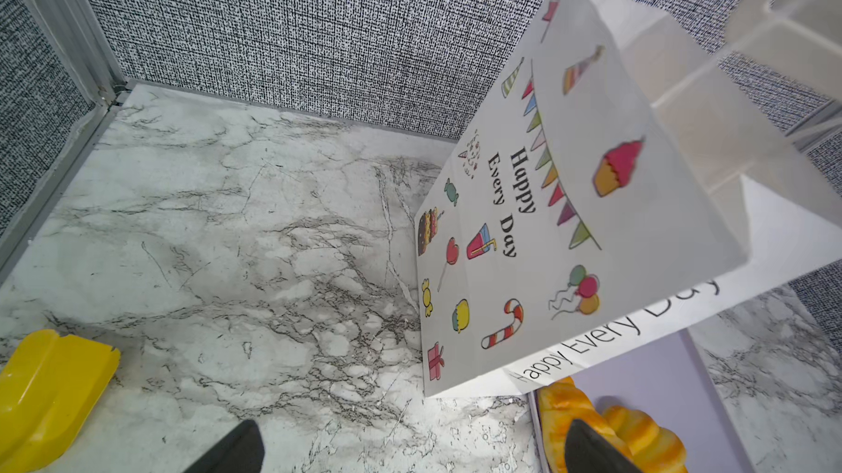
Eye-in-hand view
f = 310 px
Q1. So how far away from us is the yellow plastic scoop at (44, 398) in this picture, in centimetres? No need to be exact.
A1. 23 centimetres

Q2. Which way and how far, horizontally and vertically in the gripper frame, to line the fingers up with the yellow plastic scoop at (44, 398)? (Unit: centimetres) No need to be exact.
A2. 28 centimetres to the left; 10 centimetres down

